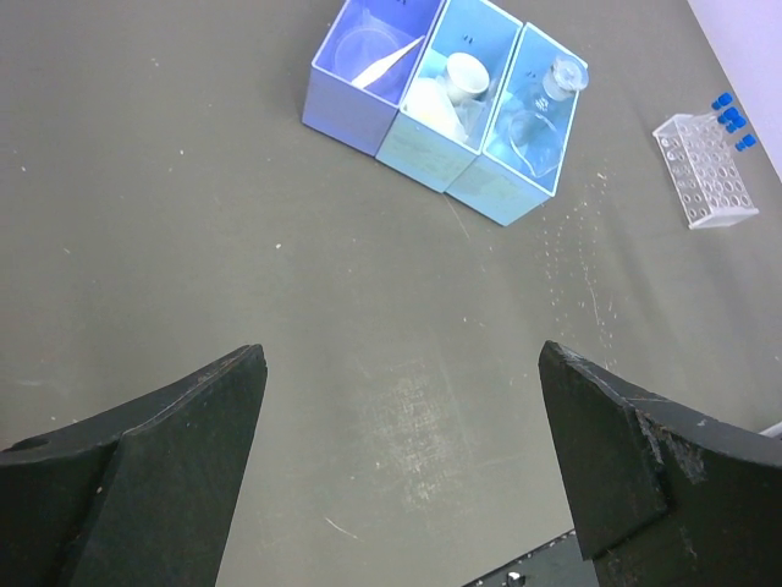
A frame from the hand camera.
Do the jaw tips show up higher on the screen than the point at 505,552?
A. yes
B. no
A
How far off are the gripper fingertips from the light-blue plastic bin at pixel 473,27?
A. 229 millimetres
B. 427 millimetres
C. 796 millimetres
B
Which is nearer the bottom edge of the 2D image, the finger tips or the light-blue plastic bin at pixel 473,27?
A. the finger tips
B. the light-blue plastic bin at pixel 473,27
A
